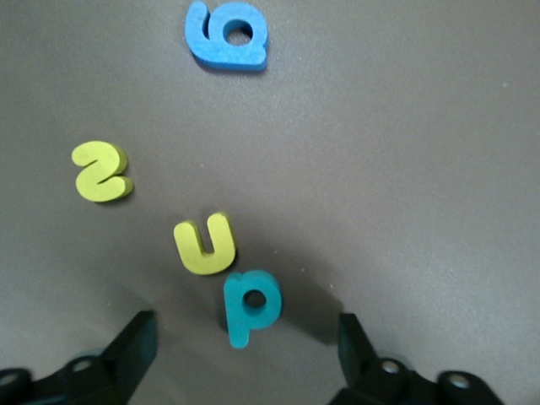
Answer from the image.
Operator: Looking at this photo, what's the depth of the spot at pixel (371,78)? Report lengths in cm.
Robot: Somewhere near 14.1 cm.
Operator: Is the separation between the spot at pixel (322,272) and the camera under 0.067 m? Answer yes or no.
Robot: no
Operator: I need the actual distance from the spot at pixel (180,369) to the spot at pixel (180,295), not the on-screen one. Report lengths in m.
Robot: About 0.036 m.
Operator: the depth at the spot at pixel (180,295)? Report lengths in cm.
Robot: 14.8 cm.
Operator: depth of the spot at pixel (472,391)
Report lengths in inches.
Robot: Its depth is about 3.7 in.
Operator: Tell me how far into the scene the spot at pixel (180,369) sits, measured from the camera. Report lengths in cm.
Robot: I'd estimate 15.2 cm.
